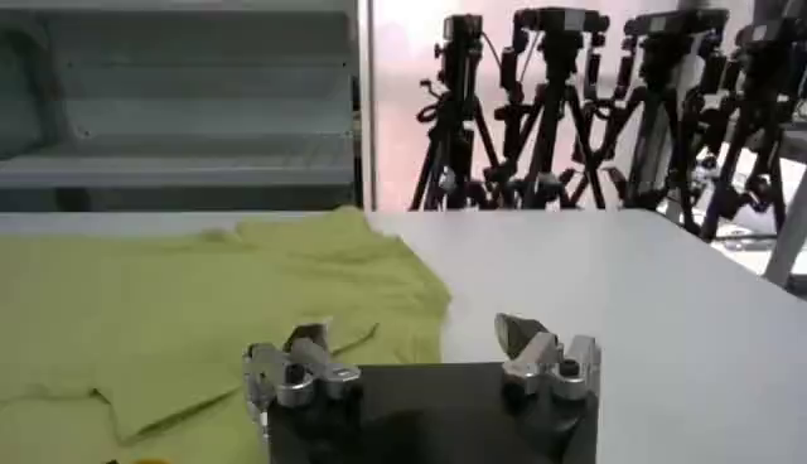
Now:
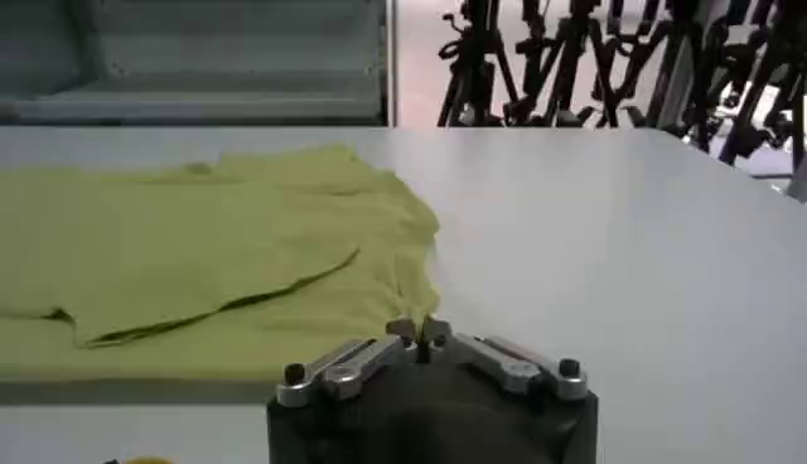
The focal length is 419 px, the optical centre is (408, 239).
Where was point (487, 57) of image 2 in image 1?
[466, 124]
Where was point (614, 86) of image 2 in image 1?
[594, 147]
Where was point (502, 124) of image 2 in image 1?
[484, 189]
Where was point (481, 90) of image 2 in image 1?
[460, 156]
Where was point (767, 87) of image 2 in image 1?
[743, 150]
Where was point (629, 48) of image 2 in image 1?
[607, 112]
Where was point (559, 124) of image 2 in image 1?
[540, 187]
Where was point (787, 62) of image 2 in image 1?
[762, 128]
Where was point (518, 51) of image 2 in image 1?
[497, 116]
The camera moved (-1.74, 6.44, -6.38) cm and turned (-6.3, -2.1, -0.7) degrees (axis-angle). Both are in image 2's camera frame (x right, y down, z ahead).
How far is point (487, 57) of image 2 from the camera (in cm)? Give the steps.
In image 1: (466, 124)
Lens distortion: small
With the camera's turn undone = (466, 124) rotated by (6.3, 2.1, 0.7) degrees = (486, 73)
Parallax in y = 73 - 57 = 16 px
Pixels from centre = 73 - 239 = -166 px
Depth = (focal length * move down - pixels from centre * move ahead) / parallax = (419 * 6.44 - (-166) * (-6.38)) / 16 = (2698.36 - 1059.08) / 16 = 1639.28 / 16 = 102.5 cm
